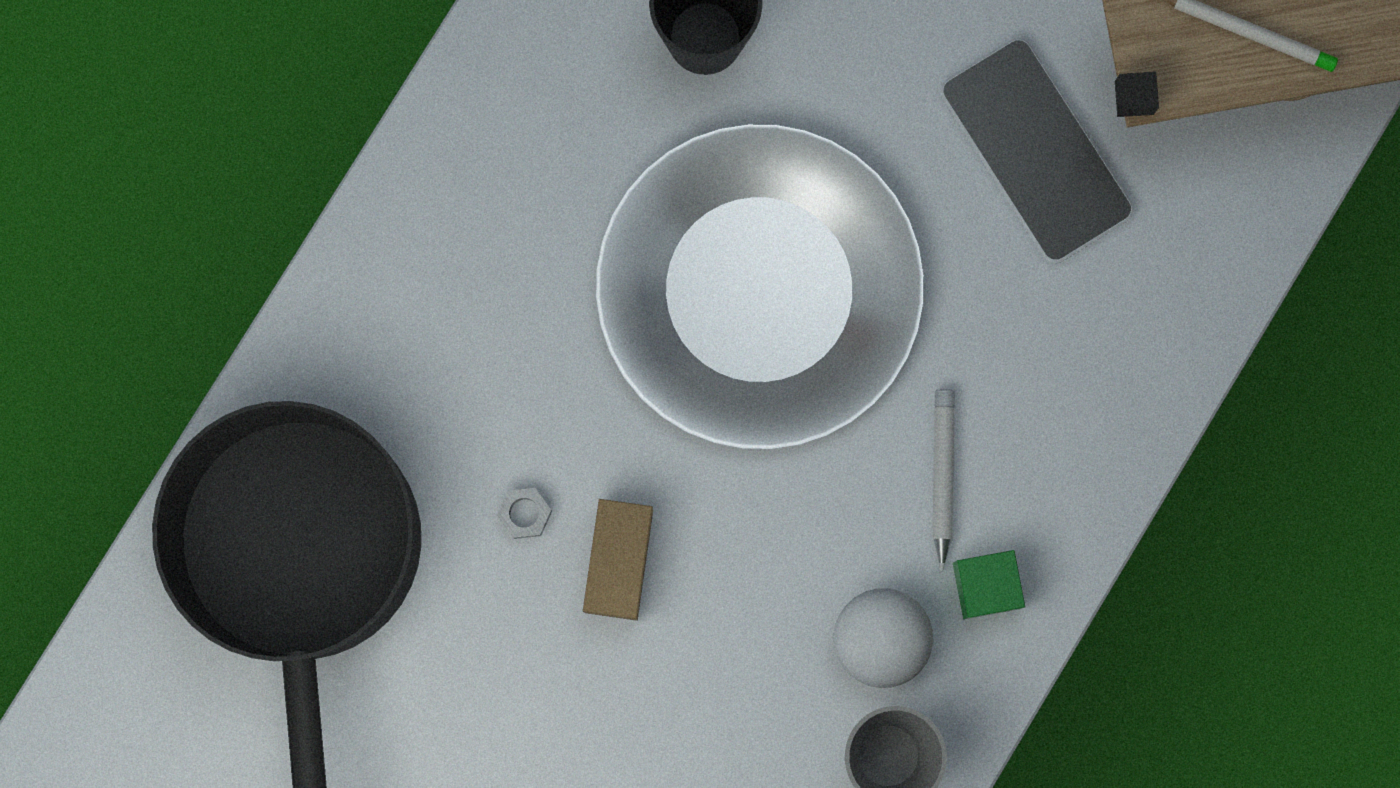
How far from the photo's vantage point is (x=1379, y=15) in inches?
79.72

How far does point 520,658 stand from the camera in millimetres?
2082

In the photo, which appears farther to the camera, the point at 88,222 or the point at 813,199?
the point at 88,222

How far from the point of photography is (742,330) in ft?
6.896

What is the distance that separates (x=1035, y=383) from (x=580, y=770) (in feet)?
1.337

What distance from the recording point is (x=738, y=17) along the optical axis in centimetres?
210.9

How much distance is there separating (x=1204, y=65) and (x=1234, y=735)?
0.918m

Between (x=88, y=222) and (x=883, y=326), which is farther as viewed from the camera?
(x=88, y=222)

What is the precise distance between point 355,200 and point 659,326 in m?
0.228

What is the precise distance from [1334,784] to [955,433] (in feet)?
2.731

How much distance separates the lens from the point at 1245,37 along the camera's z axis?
202.3 centimetres

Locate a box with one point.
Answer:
(618, 559)

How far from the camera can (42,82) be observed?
2.820 meters

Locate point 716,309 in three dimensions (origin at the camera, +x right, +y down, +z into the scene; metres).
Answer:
(0.011, -0.058, 2.103)

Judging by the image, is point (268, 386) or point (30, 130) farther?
point (30, 130)

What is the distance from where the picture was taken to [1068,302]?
2109 mm

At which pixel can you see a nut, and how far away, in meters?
(510,503), 2.076 meters

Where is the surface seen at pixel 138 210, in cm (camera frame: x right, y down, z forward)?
(-51.4, -16.8, 280.7)

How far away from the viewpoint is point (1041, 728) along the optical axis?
276.0cm
